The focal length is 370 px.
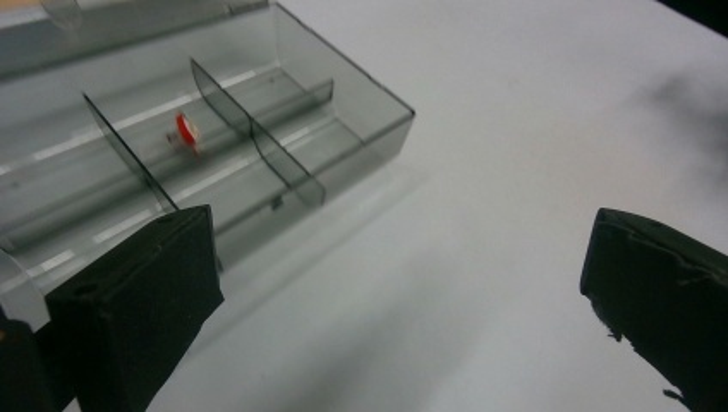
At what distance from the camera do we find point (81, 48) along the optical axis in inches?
9.54

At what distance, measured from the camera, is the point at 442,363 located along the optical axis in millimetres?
173

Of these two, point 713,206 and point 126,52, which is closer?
point 126,52

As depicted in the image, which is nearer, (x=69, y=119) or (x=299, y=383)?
(x=299, y=383)

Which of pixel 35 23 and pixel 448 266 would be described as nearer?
pixel 448 266

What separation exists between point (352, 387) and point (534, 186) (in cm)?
17.6

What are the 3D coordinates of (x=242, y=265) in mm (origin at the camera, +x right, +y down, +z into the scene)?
(-59, 29, 180)

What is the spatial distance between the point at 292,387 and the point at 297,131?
147 millimetres

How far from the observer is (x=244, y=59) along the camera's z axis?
0.816 ft

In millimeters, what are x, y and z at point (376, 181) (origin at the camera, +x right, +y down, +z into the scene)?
(8, -15, 227)

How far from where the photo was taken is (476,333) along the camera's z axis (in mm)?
185

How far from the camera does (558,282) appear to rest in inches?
8.31

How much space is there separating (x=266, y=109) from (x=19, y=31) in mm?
168

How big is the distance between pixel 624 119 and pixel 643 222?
30.3 cm

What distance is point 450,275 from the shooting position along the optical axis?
20.1 cm

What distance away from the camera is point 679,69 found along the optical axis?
38.4cm

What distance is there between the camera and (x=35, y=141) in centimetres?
18.8

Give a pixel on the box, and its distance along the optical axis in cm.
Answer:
[361,95], 21.9 cm
